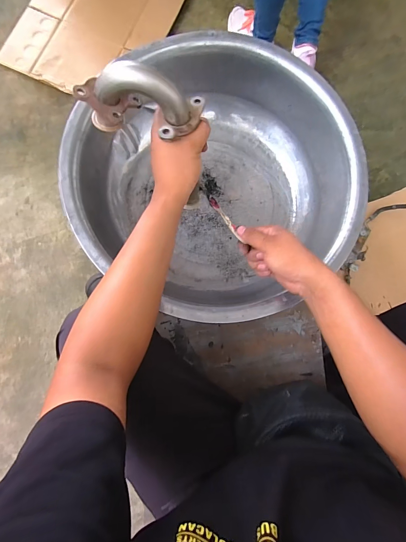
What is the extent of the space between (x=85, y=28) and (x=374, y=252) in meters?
1.346

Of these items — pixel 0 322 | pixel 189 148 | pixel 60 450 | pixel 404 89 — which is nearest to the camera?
pixel 60 450

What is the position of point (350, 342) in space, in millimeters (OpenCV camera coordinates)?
(177, 86, 341)

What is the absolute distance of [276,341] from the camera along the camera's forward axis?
0.593m

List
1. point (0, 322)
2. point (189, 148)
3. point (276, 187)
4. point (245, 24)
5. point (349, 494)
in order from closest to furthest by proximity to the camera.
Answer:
point (349, 494) < point (189, 148) < point (276, 187) < point (0, 322) < point (245, 24)

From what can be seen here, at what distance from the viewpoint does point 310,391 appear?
16.72 inches

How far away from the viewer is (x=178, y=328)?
575 millimetres

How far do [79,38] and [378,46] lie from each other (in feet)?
3.861

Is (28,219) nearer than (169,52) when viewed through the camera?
No

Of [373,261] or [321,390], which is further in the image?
[373,261]

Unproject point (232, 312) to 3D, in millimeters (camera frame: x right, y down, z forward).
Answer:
(46, 66, 447)

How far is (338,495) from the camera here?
275 mm

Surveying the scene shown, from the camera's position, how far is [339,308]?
35.4 cm

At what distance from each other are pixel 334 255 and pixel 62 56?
1183mm

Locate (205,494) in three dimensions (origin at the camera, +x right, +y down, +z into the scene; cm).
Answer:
(0.2, 22.2, 28.2)

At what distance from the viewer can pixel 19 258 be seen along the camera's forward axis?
2.984ft

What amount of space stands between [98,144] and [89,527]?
55.7 centimetres

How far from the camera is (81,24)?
3.466 ft

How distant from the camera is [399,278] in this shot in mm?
1019

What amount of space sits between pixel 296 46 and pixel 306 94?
1.777 ft

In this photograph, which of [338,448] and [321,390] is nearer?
[338,448]

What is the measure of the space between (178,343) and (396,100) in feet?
4.179

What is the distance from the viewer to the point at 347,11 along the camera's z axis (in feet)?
3.836
